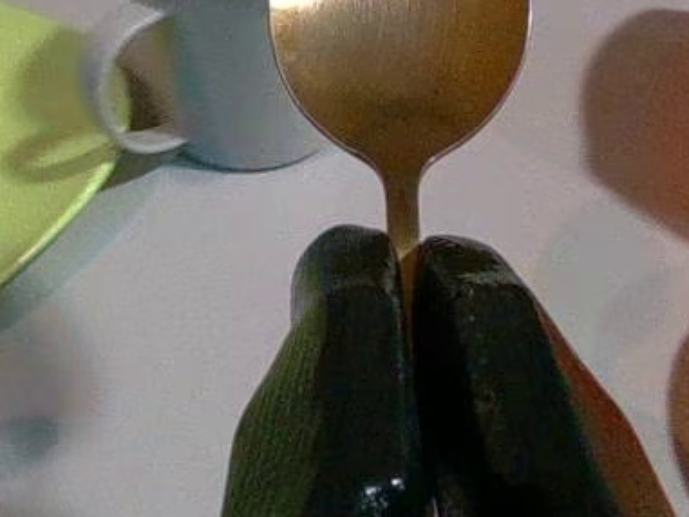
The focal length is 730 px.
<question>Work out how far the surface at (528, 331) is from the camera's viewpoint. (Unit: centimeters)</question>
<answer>I'd estimate 7 centimeters.</answer>
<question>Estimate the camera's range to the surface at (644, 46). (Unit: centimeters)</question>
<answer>Roughly 33 centimeters.</answer>
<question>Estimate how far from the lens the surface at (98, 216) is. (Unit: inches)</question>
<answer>Its depth is about 10 inches.</answer>
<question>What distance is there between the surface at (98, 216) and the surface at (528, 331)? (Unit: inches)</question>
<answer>It comes to 8 inches.</answer>
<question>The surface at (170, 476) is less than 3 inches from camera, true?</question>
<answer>nope</answer>
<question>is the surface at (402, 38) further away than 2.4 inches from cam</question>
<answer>yep</answer>
